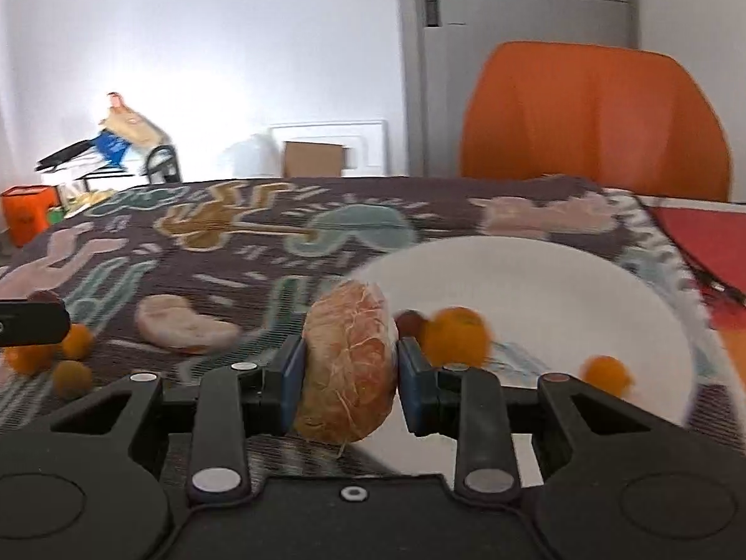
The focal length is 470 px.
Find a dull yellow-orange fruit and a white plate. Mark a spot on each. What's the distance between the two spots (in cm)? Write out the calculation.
Dull yellow-orange fruit: pixel (457, 336), depth: about 23.0 cm
White plate: pixel (557, 302), depth: about 27.2 cm
Offset across the image: about 7.6 cm
Depth offset = 27.2 - 23.0 = 4.2 cm
Straight-line distance = sqrt(offset across the image^2 + depth offset^2) = sqrt(7.6^2 + 4.2^2) = 8.7 cm
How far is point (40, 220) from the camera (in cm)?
205.3
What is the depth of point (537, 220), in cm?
40.3
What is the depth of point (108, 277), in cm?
37.1
